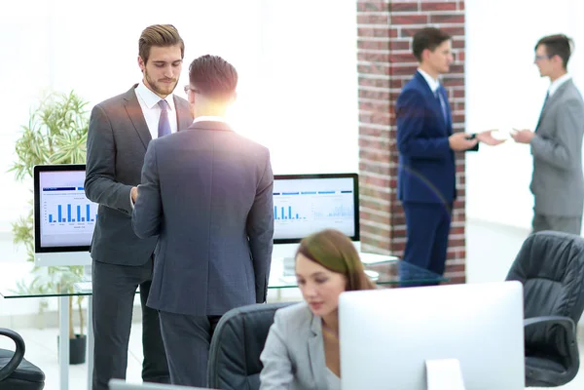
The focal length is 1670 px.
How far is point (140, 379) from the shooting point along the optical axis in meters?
8.25

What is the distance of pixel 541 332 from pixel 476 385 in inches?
132

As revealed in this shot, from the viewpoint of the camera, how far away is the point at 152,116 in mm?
6183

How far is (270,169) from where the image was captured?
5338mm

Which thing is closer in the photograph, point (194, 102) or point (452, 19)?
point (194, 102)

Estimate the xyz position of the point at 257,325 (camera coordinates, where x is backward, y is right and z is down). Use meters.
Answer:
(-4.38, -0.09, 0.34)

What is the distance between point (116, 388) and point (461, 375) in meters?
0.75

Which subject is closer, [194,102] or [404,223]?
[194,102]

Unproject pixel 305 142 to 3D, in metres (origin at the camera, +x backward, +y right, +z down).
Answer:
(-10.44, 0.08, -0.33)

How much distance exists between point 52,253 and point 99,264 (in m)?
0.92

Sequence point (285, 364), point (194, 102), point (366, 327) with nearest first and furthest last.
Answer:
point (366, 327), point (285, 364), point (194, 102)

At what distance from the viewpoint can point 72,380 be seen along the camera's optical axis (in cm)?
848

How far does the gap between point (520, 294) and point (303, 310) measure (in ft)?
2.30

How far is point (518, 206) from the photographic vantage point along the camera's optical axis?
403 inches

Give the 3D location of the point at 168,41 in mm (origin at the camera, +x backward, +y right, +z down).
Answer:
(-6036, -445, -555)

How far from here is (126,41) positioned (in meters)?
9.88

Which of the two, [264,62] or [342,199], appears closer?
[342,199]

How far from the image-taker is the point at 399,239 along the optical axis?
10382 millimetres

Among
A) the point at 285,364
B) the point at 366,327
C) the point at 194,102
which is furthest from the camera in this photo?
the point at 194,102

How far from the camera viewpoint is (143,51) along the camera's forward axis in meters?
6.06

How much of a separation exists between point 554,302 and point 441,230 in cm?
361

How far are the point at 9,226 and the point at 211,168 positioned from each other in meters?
5.02

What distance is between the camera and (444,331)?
10.9 ft
